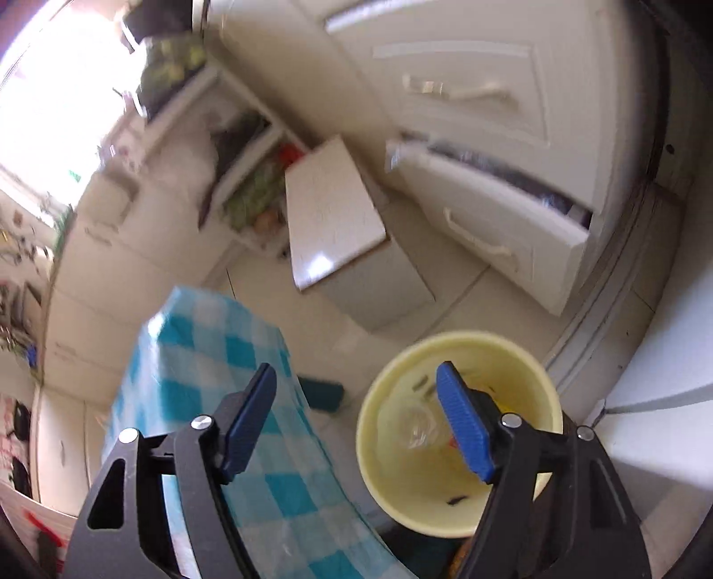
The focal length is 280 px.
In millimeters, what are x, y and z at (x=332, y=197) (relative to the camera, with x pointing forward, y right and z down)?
(470, -43, -181)

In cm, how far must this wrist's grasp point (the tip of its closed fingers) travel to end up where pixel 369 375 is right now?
48.2

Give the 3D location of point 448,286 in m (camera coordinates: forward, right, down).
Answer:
(0.571, 0.198, -0.027)

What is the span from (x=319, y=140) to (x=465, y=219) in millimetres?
581

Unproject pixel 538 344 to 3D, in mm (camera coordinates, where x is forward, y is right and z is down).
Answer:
(425, 338, 86)

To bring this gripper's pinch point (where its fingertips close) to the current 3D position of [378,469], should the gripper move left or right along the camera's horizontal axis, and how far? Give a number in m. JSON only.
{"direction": "right", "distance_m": 0.024}

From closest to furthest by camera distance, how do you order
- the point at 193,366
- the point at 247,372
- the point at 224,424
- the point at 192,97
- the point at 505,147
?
the point at 224,424
the point at 505,147
the point at 193,366
the point at 247,372
the point at 192,97

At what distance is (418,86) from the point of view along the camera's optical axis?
23.8cm

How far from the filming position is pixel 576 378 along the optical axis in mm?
359

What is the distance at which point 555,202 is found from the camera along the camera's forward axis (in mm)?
220

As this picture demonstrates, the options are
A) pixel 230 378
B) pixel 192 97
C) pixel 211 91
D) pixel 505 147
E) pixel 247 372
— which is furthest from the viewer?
pixel 211 91

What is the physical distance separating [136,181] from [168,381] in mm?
841

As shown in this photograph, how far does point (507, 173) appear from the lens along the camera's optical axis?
255 mm

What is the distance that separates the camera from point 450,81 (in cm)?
19.5

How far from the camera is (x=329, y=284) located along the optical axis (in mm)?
457

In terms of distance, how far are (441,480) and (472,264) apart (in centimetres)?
43.2

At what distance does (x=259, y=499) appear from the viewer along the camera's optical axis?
0.208m

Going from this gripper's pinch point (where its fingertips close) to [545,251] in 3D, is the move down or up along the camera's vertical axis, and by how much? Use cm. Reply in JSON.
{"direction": "up", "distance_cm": 8.9}

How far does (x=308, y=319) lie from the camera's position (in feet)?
2.471

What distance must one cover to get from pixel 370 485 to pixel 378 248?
12.04 inches

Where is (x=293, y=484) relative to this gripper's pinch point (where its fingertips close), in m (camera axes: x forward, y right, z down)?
(0.132, -0.075, 0.181)

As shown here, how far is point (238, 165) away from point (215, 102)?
29.7 centimetres

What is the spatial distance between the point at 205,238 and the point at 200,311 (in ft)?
2.417

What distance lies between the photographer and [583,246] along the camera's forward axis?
19.3cm

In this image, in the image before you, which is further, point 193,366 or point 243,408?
point 193,366

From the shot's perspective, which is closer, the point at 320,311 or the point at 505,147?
the point at 505,147

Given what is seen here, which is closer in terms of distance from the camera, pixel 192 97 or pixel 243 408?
pixel 243 408
